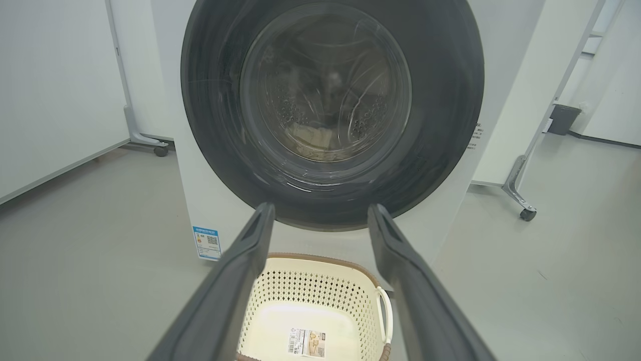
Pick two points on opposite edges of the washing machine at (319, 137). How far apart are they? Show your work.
True span ≈ 57.9 cm
Edge pixels: (174, 137), (488, 137)
Span in the image = 488 − 174 = 314 px
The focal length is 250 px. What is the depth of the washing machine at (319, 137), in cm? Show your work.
Depth = focal length × true span / span in the image = 250 × 57.9 / 314 = 46.1 cm
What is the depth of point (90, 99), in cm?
101.8
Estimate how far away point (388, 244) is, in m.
0.080
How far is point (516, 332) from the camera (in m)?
0.579
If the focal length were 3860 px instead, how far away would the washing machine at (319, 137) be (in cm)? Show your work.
Depth = focal length × true span / span in the image = 3860 × 57.9 / 314 = 711.8 cm
